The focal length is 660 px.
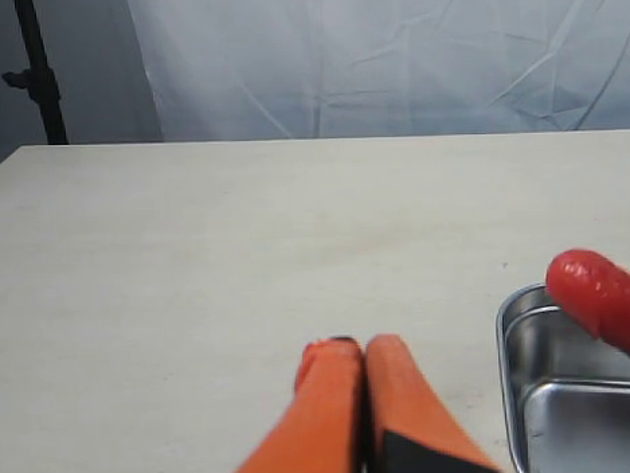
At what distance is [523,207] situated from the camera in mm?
540

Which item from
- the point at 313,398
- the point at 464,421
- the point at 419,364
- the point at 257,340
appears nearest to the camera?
the point at 313,398

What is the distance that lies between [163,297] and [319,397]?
0.405 metres

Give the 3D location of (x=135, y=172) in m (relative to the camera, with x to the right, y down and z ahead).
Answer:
(-0.175, -0.063, 0.658)

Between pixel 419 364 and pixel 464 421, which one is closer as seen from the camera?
pixel 464 421

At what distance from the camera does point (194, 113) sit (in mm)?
781

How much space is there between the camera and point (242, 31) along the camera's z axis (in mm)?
718

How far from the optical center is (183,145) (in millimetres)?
705

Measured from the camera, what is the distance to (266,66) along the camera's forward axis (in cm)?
73.6

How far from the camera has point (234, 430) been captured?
375 mm

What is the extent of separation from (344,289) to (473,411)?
13.7cm

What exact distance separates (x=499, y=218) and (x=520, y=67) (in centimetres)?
24.3

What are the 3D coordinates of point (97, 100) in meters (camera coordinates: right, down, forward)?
(-0.254, -0.160, 0.791)

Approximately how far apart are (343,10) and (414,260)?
1.063ft

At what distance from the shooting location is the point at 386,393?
9.4 cm

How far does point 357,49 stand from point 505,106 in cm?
17.5

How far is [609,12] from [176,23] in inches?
17.87

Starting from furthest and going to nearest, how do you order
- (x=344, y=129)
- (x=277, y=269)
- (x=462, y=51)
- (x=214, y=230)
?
1. (x=344, y=129)
2. (x=462, y=51)
3. (x=214, y=230)
4. (x=277, y=269)

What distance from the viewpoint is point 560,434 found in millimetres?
352

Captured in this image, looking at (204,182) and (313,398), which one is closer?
(313,398)

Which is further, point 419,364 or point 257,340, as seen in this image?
point 257,340

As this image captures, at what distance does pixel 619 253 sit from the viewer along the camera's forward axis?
0.476 meters

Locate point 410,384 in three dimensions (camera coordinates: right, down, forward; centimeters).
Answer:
(1.4, 2.1, 9.6)
